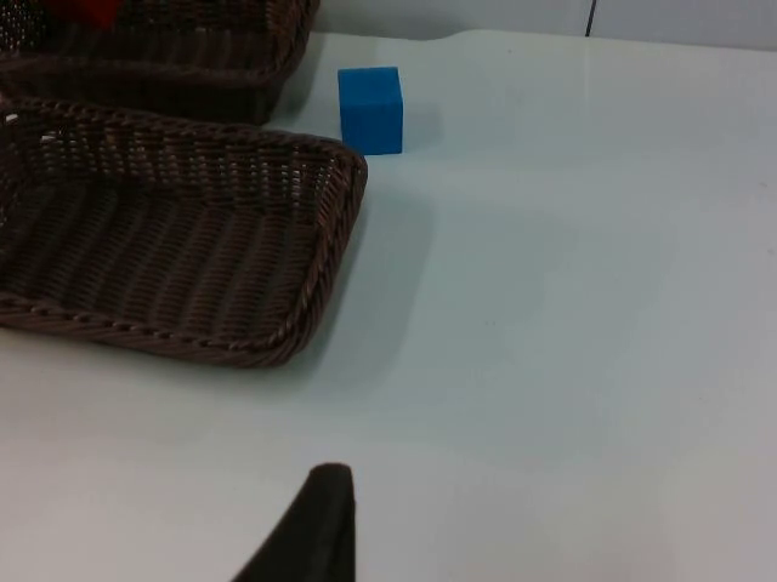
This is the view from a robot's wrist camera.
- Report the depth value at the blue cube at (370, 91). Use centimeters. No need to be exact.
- 58 cm
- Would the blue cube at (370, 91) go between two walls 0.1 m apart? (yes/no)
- yes
